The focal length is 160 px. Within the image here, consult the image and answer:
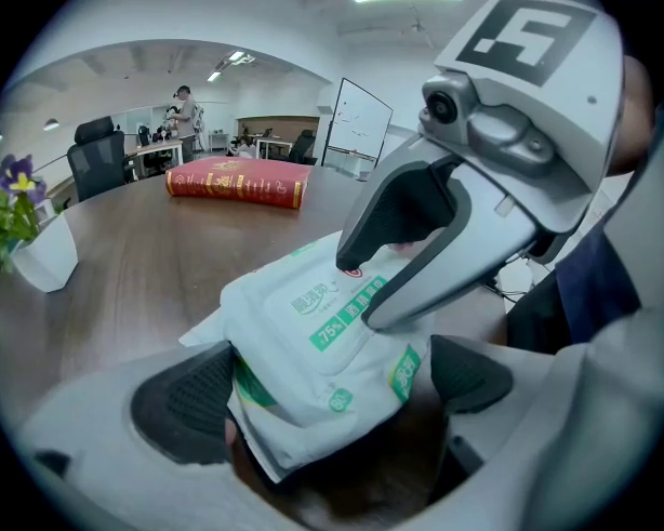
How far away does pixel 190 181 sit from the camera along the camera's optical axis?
0.220 meters

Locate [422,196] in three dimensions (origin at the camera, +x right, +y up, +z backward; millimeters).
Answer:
(75, 57, -119)

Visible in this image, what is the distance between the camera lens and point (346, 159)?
252.0 centimetres

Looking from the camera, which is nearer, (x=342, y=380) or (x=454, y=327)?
(x=342, y=380)

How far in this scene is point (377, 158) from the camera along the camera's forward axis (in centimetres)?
262.3

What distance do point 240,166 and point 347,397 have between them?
1.319 feet

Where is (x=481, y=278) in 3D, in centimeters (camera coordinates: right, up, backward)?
(7.5, -0.7, -6.5)

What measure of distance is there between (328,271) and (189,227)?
0.203 m

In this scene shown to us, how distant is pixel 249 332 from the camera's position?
8.2 cm

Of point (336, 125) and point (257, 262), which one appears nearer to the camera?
point (257, 262)

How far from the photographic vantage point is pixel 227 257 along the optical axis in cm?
15.7

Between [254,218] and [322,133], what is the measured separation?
3759mm

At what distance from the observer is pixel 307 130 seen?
2864 millimetres

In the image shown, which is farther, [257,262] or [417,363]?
[257,262]

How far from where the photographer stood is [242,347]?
0.070 meters

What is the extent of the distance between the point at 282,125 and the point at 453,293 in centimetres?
493.2

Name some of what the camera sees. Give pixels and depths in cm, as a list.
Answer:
- lid (331, 313): 10.1 cm

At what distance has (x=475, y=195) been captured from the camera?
0.068 meters
